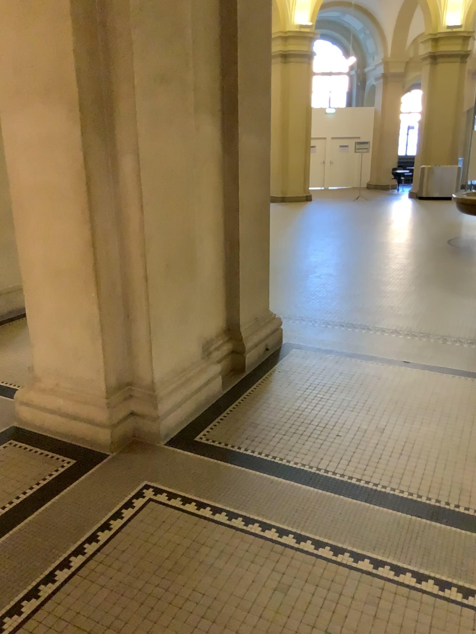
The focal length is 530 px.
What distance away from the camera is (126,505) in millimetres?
2365

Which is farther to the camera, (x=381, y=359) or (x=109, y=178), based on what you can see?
(x=381, y=359)

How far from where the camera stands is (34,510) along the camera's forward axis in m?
2.33

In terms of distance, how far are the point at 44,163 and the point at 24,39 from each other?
21.9 inches

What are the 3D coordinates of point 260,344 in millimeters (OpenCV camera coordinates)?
(174, 256, 3920)

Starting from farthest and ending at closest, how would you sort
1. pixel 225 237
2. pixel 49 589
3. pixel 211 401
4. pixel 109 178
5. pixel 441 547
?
pixel 225 237 > pixel 211 401 > pixel 109 178 > pixel 441 547 > pixel 49 589

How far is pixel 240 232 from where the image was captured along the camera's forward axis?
369cm

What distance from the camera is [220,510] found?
7.62 feet

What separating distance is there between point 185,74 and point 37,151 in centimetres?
92

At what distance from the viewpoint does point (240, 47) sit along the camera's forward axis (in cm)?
335

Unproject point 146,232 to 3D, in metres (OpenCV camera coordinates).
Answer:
(-0.47, -0.40, 2.73)

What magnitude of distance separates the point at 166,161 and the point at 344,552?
6.71 feet

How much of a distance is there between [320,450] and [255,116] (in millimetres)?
2207

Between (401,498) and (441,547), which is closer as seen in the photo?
(441,547)

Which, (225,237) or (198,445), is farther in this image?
(225,237)

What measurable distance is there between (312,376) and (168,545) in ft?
6.00

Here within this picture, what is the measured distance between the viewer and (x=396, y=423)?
3043mm

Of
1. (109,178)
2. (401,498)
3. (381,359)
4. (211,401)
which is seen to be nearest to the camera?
(401,498)

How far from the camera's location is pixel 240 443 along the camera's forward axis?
9.39ft

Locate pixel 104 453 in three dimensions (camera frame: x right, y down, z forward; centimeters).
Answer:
(-70, 76, 279)

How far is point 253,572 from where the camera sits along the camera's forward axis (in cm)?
199

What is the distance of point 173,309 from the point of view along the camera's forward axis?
9.96ft

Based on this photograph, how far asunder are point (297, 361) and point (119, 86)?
90.4 inches
